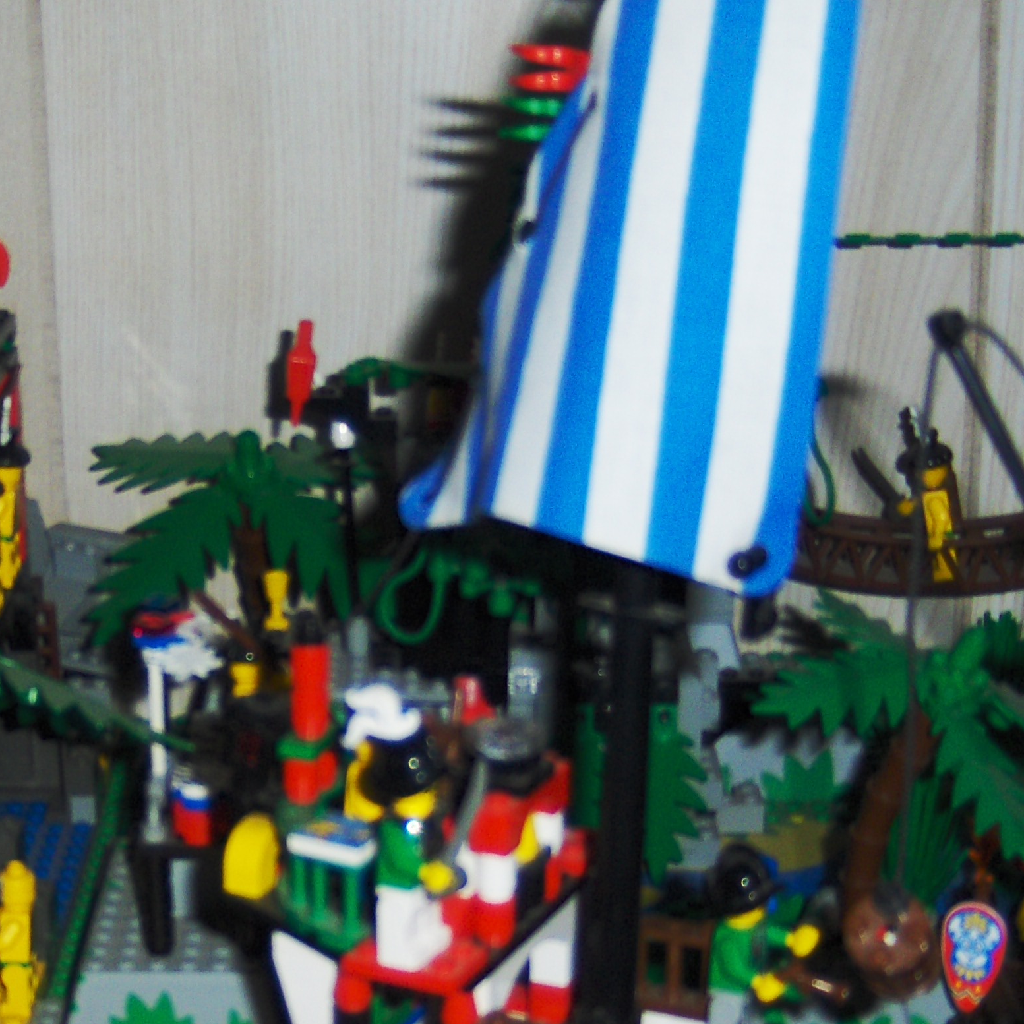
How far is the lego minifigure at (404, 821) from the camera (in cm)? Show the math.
Edges: (377, 680), (419, 968)
Real size ≈ 5.5 cm
Apparent size = √((419 − 377)² + (968 − 680)²) = 291 px
Focal length ≈ 2430 px
Depth = focal length × real size / apparent size = 2430 × 5.5 / 291 = 45.9 cm
